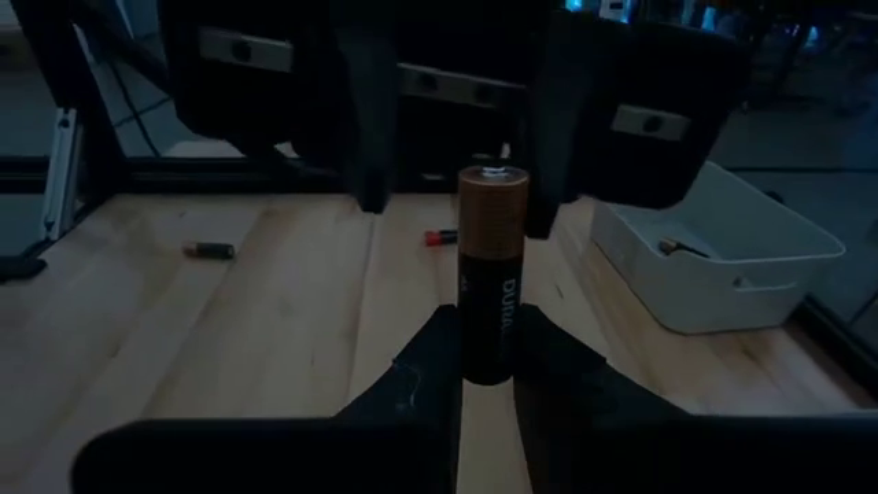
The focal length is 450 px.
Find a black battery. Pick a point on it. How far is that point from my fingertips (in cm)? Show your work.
Where the fingertips would meet: pixel (486, 324), depth ≈ 10.9 cm
Black battery: pixel (493, 268), depth ≈ 9.1 cm
Ahead = object depth − fingertip depth = 9.1 − 10.9 = -1.8 cm
Right of the fingertips ≈ 0.0 cm
Down from the fingertips ≈ -1.5 cm
Total distance = √(ahead² + right² + down²) = √((-1.8)² + 0.0² + (-1.5)²) = 2.3 cm
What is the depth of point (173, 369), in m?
0.33
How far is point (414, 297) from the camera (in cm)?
40.7
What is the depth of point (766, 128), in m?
3.31
